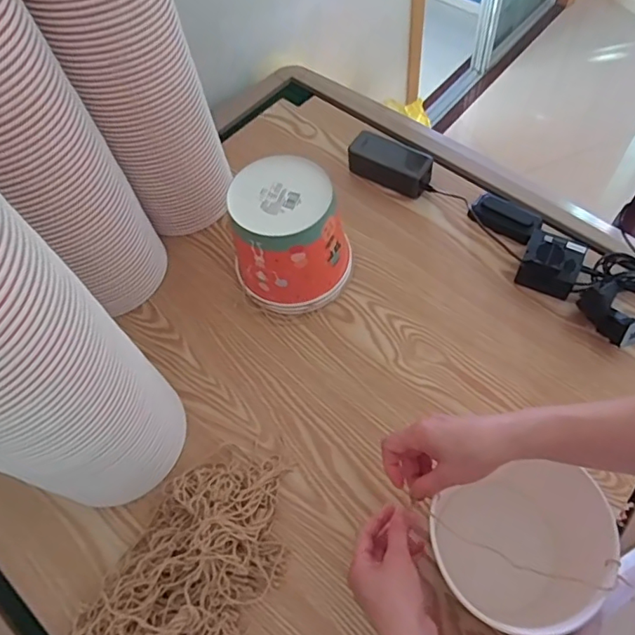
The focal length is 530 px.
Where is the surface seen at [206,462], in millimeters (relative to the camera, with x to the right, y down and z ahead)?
(-131, 173, 652)

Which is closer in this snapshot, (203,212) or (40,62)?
(40,62)

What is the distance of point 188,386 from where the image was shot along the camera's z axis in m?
0.706

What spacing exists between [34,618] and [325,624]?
306 mm

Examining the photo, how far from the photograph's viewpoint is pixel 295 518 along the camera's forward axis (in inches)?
24.18

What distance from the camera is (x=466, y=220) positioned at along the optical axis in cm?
80.0

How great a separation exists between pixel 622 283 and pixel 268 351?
0.503m

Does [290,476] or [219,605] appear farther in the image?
[290,476]

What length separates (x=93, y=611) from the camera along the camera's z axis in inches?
21.54

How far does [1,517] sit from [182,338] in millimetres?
284

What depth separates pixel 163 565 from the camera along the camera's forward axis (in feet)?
1.838

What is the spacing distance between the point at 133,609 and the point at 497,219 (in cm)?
66.7

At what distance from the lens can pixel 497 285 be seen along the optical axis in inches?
29.03

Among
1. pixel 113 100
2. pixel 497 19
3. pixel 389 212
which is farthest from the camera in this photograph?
pixel 497 19

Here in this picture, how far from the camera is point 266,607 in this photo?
0.568 m

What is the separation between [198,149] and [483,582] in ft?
2.112

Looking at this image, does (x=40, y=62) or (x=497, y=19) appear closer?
(x=40, y=62)

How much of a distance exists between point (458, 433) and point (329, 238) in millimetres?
311

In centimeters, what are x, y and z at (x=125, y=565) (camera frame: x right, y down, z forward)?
(-19.9, 25.9, 58.1)

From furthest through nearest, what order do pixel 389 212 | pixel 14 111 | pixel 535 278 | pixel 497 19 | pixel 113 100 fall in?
pixel 497 19 > pixel 389 212 > pixel 535 278 > pixel 113 100 > pixel 14 111

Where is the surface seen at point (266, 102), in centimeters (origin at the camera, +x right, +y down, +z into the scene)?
(-9.4, -40.5, 99.8)

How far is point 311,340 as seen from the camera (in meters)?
0.720

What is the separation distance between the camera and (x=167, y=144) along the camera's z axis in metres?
0.712
